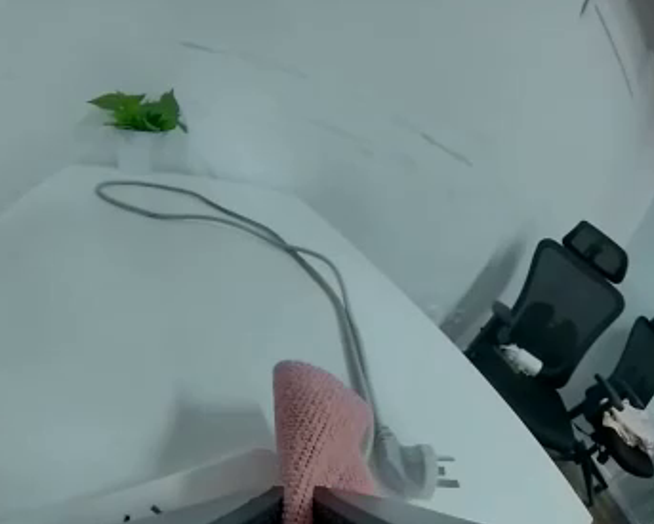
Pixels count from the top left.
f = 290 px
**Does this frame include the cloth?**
Yes.

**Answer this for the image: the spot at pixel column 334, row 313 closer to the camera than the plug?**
No.

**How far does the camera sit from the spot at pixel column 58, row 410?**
About 4.4 inches.

